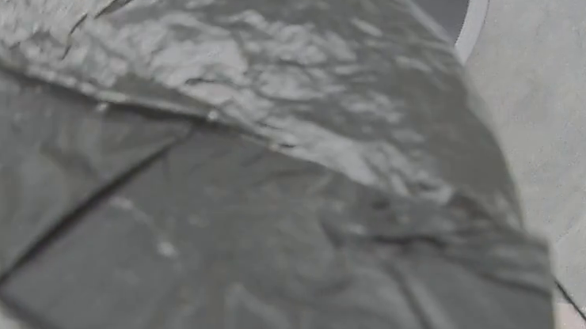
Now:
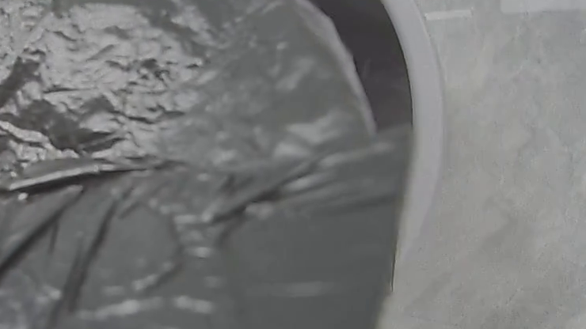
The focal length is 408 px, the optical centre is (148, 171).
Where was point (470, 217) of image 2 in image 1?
[502, 85]
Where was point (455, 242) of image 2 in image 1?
[491, 107]
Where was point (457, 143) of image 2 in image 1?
[487, 26]
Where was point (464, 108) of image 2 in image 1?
out of view
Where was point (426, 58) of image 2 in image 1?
out of view
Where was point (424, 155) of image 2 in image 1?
out of view
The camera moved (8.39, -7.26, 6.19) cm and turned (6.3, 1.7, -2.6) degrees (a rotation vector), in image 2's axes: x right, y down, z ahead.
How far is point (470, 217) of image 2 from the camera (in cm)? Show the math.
Match in image 1: (502, 85)
Lens distortion: too large to triangulate
Depth ≈ 29.0 cm
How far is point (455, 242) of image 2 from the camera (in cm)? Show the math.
Match in image 1: (491, 107)
Lens distortion: too large to triangulate
Depth ≈ 29.9 cm
